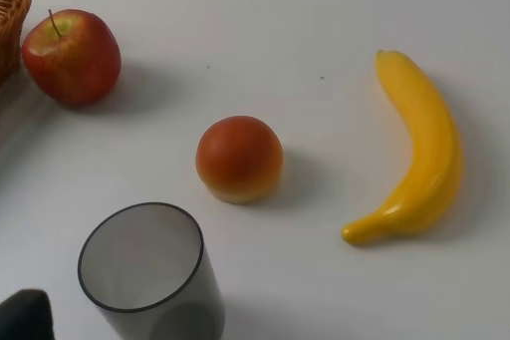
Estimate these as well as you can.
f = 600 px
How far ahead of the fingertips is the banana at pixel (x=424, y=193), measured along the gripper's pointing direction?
27.6cm along the approach axis.
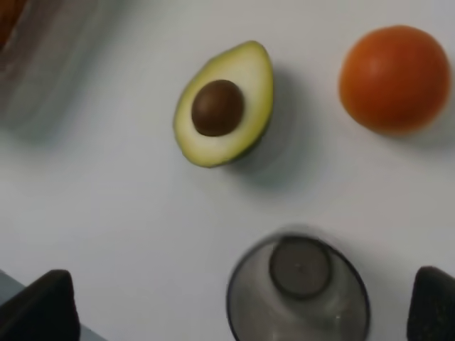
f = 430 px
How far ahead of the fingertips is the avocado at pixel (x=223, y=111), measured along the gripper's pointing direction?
16.6cm along the approach axis.
